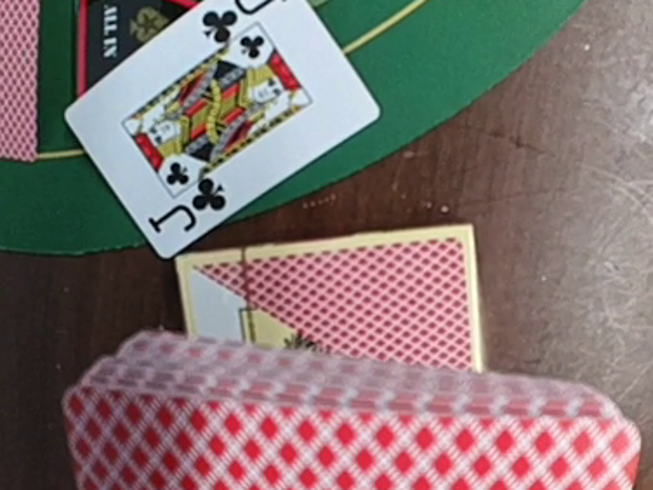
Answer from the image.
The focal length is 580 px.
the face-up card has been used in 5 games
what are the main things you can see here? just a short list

playing cards, a card box, a green mat, a wooden table

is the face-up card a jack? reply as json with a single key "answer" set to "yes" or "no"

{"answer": "yes"}

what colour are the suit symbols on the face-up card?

black

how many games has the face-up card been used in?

5 games

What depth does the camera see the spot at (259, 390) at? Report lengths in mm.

Around 59 mm.

